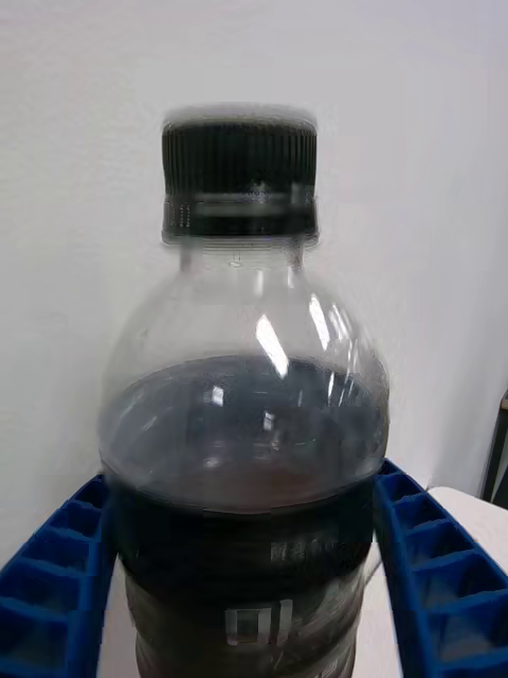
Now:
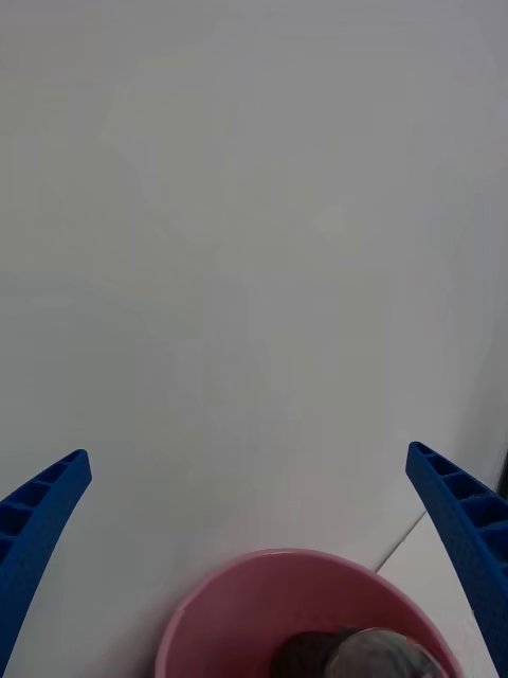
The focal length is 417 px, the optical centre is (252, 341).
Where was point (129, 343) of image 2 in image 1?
out of view
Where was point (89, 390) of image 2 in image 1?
out of view
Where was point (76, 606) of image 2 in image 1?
out of view
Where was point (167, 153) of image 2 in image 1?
out of view
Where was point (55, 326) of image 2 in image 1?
out of view
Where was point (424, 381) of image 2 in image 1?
[398, 390]
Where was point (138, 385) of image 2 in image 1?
out of view
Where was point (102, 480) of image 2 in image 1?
out of view
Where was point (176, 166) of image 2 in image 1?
out of view
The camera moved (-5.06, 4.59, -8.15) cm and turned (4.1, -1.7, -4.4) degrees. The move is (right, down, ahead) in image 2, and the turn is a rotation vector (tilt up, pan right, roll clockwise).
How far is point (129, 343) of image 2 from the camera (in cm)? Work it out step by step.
In image 1: out of view, so can't triangulate
Depth by eye ≈ 19.3 cm
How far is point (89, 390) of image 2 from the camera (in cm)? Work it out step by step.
In image 1: out of view, so can't triangulate
Depth by eye ≈ 18.4 cm
